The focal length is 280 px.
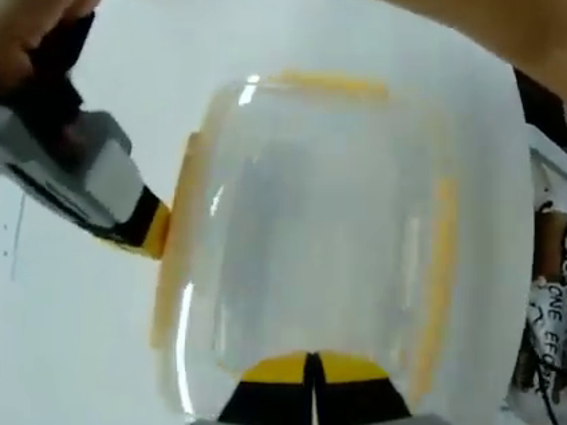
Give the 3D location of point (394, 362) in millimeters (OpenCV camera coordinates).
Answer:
(89, 124, 195)

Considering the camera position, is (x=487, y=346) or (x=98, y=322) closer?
(x=487, y=346)

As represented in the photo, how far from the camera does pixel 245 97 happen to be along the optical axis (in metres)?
0.25

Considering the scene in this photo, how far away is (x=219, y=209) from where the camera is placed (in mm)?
232

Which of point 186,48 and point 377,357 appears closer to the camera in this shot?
point 377,357

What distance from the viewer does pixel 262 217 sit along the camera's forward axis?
0.746ft

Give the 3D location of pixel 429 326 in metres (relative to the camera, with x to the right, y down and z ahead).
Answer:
(0.120, 0.095, 0.197)

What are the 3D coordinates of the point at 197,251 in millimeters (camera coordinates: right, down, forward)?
(-72, 32, 228)

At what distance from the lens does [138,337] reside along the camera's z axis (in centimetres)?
21.9

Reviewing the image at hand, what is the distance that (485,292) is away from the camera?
196mm

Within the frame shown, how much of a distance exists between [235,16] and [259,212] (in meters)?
0.24

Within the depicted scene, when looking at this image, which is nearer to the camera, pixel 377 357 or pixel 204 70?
pixel 377 357

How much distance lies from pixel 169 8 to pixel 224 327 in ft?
1.33

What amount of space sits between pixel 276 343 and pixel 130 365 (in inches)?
5.92

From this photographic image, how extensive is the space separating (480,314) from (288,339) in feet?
0.56

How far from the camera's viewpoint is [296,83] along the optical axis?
24.8cm

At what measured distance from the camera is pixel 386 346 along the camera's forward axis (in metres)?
0.20

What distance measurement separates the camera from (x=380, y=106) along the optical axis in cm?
23.6

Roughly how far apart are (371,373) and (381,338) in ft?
0.45

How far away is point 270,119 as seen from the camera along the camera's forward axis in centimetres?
24.3

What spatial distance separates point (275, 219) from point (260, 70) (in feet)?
0.49

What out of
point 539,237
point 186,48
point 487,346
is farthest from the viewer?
point 186,48

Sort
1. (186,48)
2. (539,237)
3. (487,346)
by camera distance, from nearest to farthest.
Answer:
(487,346)
(539,237)
(186,48)
